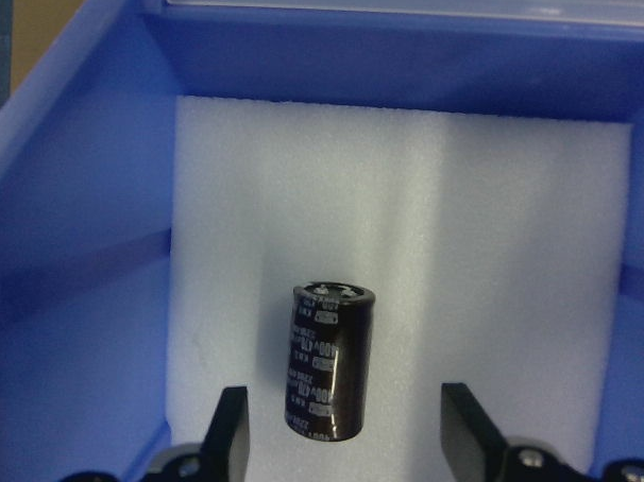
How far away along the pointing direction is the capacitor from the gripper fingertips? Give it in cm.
2.0 cm
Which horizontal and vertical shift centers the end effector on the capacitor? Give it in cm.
0.3 cm left and 2.1 cm up
